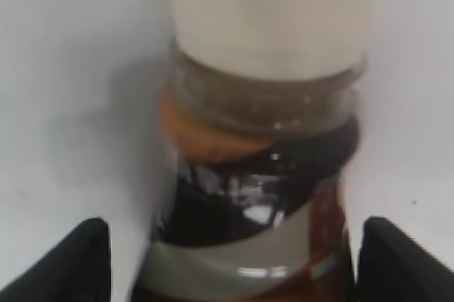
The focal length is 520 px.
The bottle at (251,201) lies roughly 0.042 metres from the fingertips.
